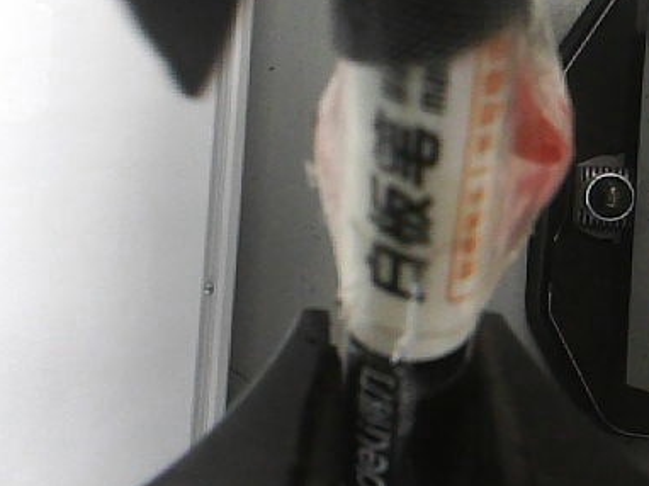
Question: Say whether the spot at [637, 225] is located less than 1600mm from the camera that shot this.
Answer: Yes

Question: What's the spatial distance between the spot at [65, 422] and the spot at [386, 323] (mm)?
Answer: ~279mm

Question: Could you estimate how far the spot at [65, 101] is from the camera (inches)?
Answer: ~12.9in

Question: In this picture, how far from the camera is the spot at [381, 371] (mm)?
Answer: ~98mm

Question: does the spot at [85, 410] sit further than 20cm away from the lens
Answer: Yes

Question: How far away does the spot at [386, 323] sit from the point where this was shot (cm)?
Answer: ~9.2cm

